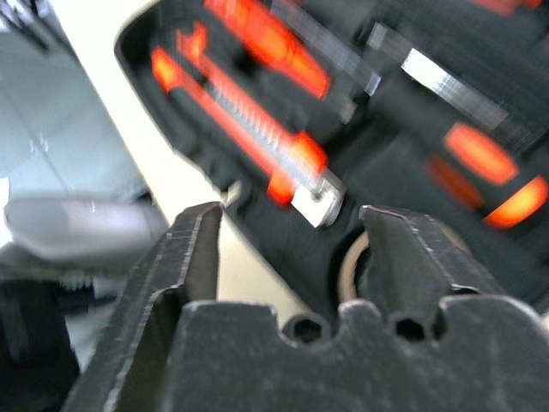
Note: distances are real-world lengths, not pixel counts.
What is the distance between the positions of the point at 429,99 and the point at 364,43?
0.049 m

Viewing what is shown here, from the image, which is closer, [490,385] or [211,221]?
[490,385]

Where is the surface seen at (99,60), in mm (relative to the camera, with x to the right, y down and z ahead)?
(-126, -107, 246)

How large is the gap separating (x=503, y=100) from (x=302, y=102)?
96 millimetres

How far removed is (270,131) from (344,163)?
4.1 cm

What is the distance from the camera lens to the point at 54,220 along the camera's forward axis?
0.355m

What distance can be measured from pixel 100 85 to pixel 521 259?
26.5 cm

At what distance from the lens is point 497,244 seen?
0.141 m

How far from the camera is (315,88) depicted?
0.597ft

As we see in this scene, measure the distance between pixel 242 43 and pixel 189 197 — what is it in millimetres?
96

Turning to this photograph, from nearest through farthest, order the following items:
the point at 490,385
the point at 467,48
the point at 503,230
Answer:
the point at 490,385, the point at 503,230, the point at 467,48

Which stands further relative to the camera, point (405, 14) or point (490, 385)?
point (405, 14)

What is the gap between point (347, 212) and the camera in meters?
0.159

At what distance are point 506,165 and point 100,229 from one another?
37.7cm

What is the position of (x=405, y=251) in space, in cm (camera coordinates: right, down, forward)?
(3.2, 1.1, 8.0)

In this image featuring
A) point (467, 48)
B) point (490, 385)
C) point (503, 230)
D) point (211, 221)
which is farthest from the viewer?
point (467, 48)

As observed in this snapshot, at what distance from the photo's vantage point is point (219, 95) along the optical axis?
0.608 ft

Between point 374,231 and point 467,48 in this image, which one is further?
point 467,48

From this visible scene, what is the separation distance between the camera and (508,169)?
5.76 inches

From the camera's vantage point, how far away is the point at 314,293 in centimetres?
14.3

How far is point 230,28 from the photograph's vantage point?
202 millimetres

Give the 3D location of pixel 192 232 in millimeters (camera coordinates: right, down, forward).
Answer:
(-18, 6, 78)

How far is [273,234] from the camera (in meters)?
0.155
